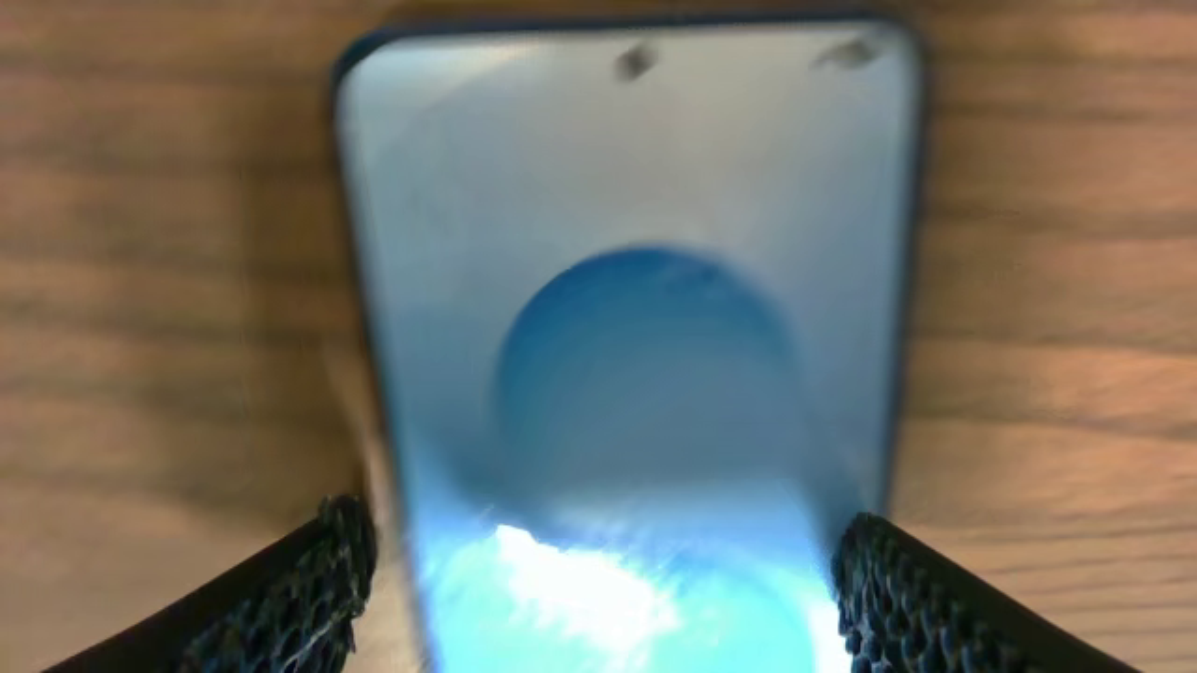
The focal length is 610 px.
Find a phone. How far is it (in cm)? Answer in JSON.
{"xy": [633, 186], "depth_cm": 8.6}
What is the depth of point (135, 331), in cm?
8.7
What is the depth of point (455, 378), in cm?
9.1
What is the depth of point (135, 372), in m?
0.088
